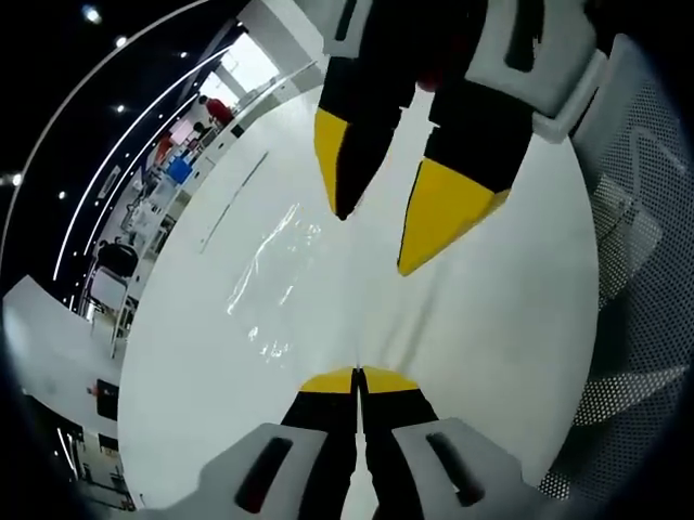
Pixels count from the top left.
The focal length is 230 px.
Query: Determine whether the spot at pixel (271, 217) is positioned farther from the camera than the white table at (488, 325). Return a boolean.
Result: true
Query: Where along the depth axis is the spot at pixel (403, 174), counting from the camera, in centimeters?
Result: approx. 22.4 cm
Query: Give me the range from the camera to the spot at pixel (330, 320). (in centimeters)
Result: approx. 18.4 cm
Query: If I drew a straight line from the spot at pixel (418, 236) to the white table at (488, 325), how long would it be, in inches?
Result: approx. 3.7 in
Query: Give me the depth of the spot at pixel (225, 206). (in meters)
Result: approx. 0.461 m
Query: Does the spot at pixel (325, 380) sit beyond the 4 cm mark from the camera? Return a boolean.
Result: true
